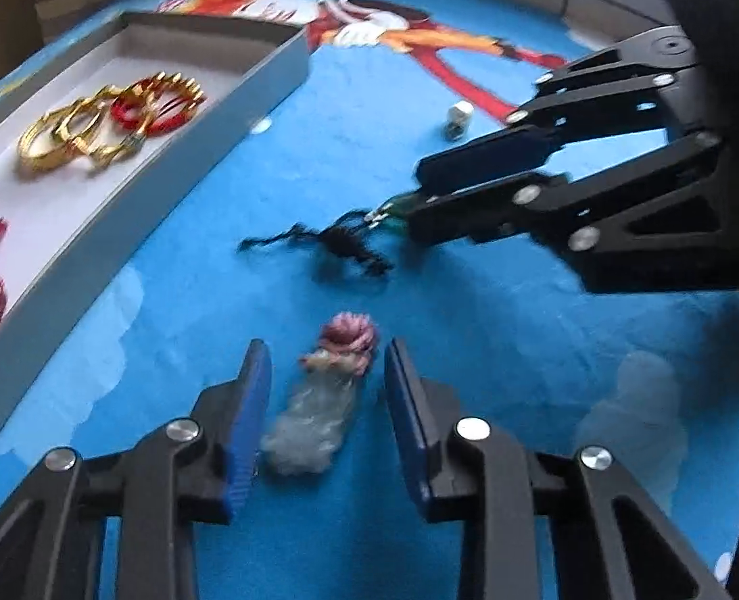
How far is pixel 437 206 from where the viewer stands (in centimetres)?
14.0

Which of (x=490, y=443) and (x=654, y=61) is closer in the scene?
(x=490, y=443)

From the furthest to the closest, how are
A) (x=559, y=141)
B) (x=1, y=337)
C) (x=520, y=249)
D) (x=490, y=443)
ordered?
(x=520, y=249) > (x=559, y=141) > (x=1, y=337) > (x=490, y=443)

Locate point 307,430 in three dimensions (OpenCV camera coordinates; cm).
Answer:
(-1.7, 3.7, 11.4)

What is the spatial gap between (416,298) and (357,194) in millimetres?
54

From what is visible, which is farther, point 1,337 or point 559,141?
point 559,141

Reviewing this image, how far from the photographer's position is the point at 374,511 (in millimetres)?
113

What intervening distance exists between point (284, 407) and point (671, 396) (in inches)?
5.76

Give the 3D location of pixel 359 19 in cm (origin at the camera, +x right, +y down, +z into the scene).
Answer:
(-0.3, -20.6, 25.9)

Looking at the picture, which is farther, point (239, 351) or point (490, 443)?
point (239, 351)

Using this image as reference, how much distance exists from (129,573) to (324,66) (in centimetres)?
25.4

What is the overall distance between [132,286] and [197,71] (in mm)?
155

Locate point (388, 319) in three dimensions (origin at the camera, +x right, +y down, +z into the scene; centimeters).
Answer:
(0.7, 0.7, 14.4)

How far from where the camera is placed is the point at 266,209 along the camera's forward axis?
16.5 centimetres

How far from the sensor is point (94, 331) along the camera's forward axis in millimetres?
133

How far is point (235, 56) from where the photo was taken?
21.5 centimetres

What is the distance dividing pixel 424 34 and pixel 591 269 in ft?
0.780

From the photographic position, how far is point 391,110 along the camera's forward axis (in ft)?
0.659

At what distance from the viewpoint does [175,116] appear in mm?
182

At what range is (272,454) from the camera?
0.365 feet

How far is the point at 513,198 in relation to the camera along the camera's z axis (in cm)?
12.2

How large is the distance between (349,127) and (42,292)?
15.6cm

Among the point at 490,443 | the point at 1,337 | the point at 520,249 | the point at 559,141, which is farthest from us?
the point at 520,249
